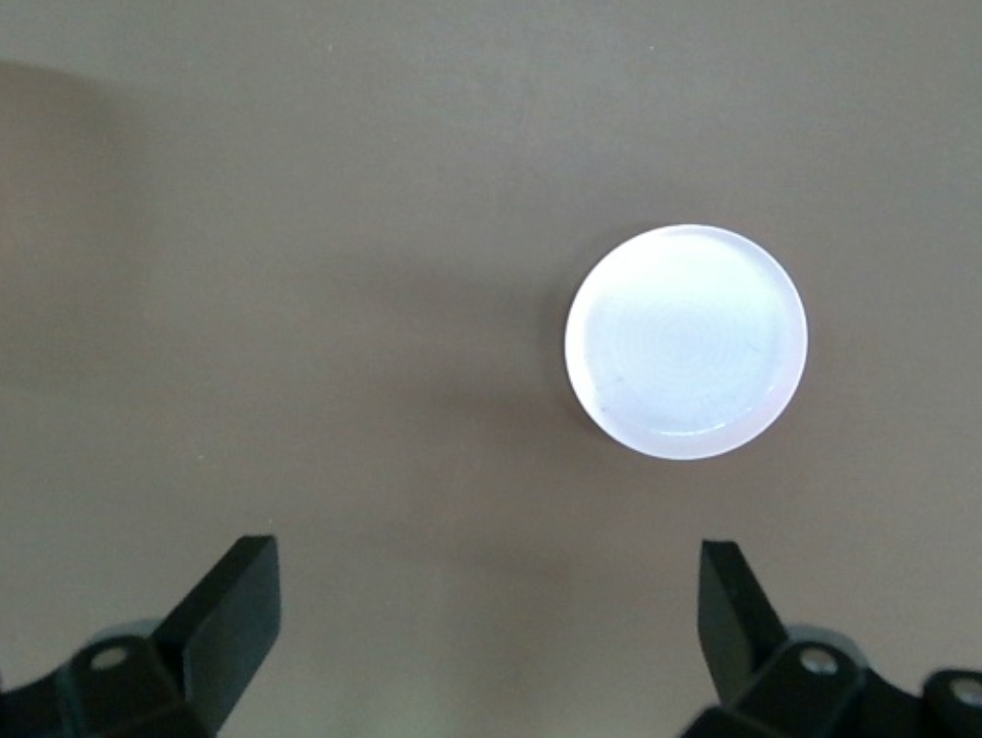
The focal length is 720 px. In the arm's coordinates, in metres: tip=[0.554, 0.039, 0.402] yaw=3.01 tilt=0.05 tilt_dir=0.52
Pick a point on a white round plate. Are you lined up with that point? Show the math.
White round plate: at (688, 342)
Spot straight below the gripper: (544, 296)
Gap right in the picture ~ 0.112 m
Gap up in the picture ~ -0.037 m
Picture right, in the arm's axes = (cos(yaw), sin(yaw)) = (cos(3.01), sin(3.01)) = (-0.991, 0.131)
Picture up, in the arm's axes = (-sin(yaw), cos(yaw)) = (-0.131, -0.991)
Move = gap right * picture right + gap up * picture up = 0.112 * (-0.991, 0.131) + (-0.037) * (-0.131, -0.991) = (-0.106, 0.051) m
Target = tip + move = (0.554, 0.039) + (-0.106, 0.051) = (0.448, 0.090) m
Distance to move = sqrt((-0.106)**2 + 0.051**2) = 0.118 m
Lined up (within 0.02 m)? 0.118 >= 0.02, so no
